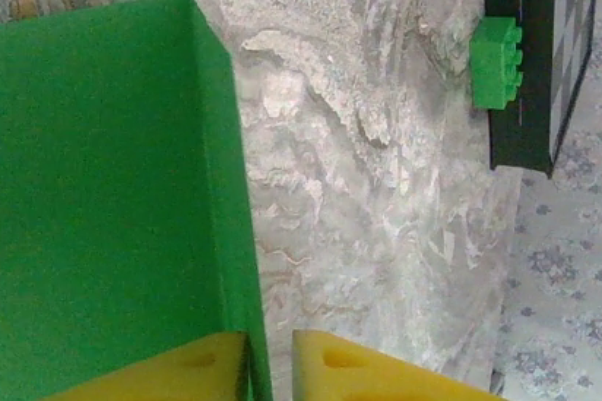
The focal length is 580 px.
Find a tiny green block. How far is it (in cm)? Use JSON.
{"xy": [494, 43], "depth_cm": 33.7}
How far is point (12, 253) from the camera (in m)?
0.107
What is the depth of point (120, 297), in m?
0.128
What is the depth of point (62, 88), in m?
0.111
